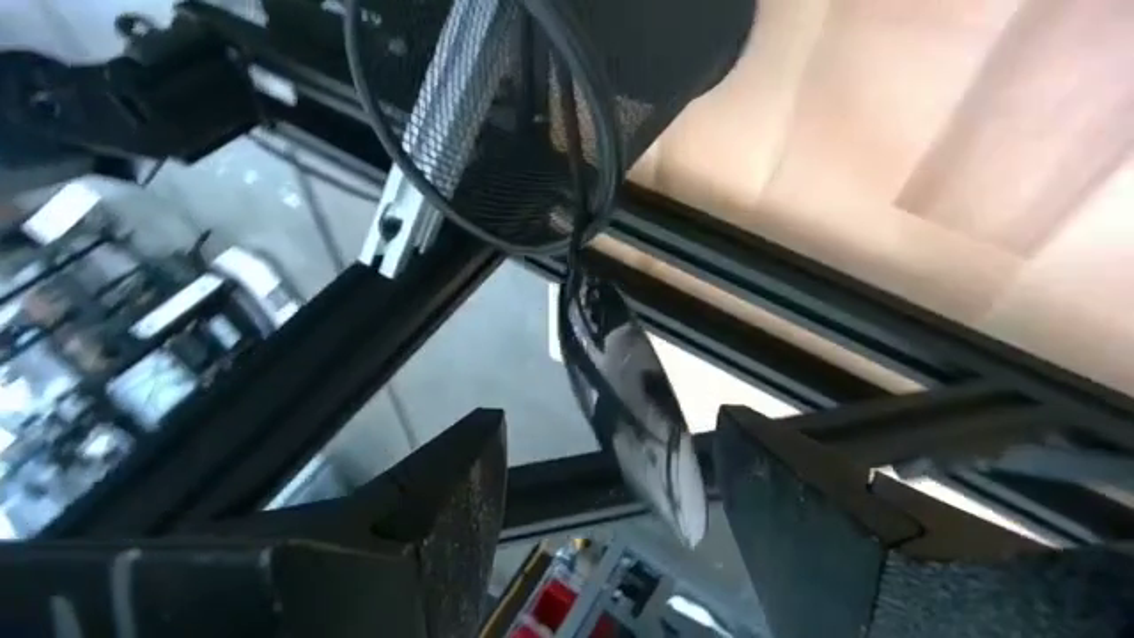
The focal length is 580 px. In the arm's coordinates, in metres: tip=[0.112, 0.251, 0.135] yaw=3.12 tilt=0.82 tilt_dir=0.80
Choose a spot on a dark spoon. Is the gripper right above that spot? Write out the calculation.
Dark spoon: at (624, 412)
Spot straight below the gripper: (872, 80)
Error right in the picture ≈ -0.003 m
Error up in the picture ≈ -0.012 m
Picture right, in the arm's axes = (cos(yaw), sin(yaw)) = (cos(3.12), sin(3.12)) = (-1.000, 0.022)
Picture up, in the arm's axes = (-sin(yaw), cos(yaw)) = (-0.022, -1.000)
Move = error right · picture right + error up · picture up = -0.003 · (-1.000, 0.022) + (-0.012) · (-0.022, -1.000) = (0.003, 0.012) m
Target = tip + move = (0.112, 0.251) + (0.003, 0.012) = (0.115, 0.263) m
Length of the move = √(0.003² + 0.012²) = 0.012 m
Lined up (within 0.02 m)? 0.012 < 0.02, so yes
